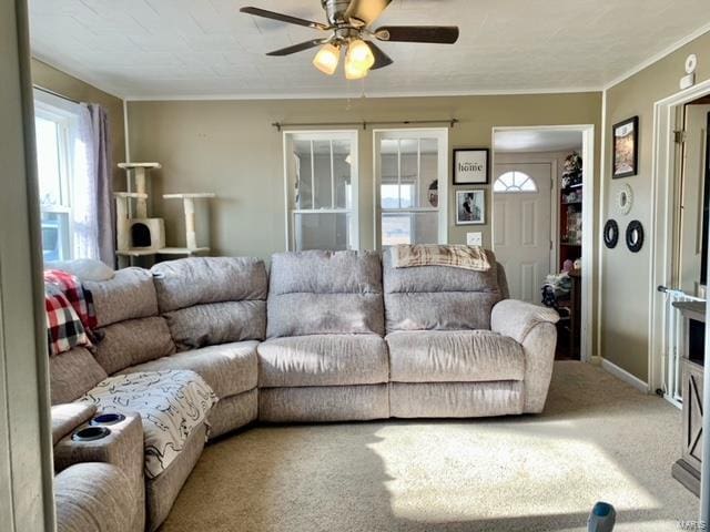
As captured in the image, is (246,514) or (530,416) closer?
(246,514)

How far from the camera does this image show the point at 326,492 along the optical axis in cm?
215

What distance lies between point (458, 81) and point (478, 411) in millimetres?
2548

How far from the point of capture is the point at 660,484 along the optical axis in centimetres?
216

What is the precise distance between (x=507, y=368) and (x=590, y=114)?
250 cm

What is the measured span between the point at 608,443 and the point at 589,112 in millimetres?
2778

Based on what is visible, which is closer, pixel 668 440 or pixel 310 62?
pixel 668 440

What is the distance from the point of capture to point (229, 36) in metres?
2.85

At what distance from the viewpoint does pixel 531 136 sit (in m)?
5.05

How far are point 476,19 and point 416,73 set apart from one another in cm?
98

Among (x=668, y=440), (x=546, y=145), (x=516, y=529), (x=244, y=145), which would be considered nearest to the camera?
(x=516, y=529)

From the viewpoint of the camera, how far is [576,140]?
5371 mm

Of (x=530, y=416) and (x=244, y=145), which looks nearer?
(x=530, y=416)

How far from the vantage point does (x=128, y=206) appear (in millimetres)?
4133

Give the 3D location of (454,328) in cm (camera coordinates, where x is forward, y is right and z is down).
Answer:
(333, 70, 44)

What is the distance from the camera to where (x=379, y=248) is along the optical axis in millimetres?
4305

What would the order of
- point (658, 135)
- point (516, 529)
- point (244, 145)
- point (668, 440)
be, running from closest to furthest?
1. point (516, 529)
2. point (668, 440)
3. point (658, 135)
4. point (244, 145)

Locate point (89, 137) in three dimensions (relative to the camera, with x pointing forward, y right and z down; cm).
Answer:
(342, -191, -92)

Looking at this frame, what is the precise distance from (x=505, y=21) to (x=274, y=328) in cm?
238

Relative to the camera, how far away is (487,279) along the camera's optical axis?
3537 mm

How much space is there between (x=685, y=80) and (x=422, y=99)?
190cm

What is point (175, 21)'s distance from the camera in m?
2.63

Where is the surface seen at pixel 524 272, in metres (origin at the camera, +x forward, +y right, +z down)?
(6.07, 2.16, 0.08)
